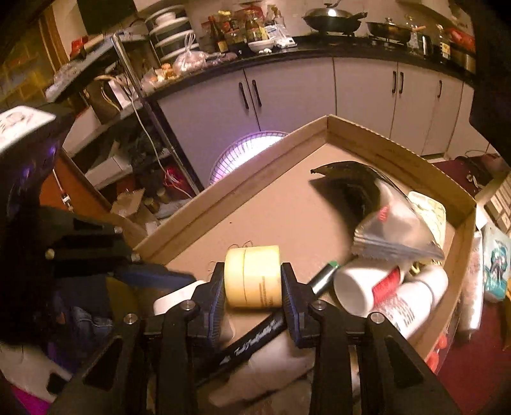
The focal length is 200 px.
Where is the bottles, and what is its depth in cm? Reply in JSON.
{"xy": [396, 293], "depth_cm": 8.9}
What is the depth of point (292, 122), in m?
0.819
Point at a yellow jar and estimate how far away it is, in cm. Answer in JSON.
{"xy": [252, 276], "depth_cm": 11.0}
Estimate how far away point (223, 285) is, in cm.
10.7
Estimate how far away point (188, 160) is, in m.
0.927
